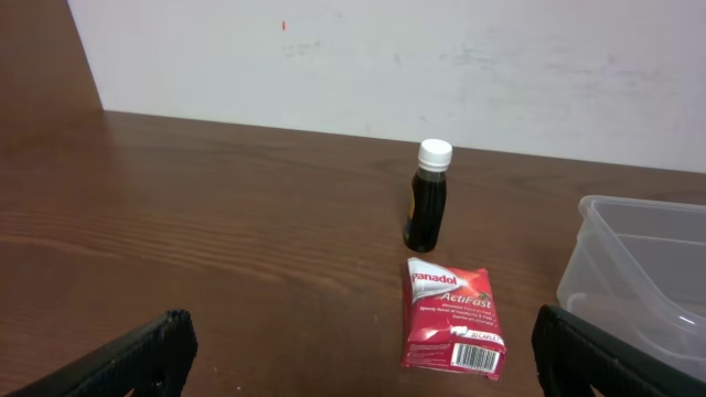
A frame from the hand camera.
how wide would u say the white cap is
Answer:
2.9 cm
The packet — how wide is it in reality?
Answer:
6.8 cm
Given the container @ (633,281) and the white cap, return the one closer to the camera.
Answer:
the container
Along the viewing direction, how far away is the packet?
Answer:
24.9 cm
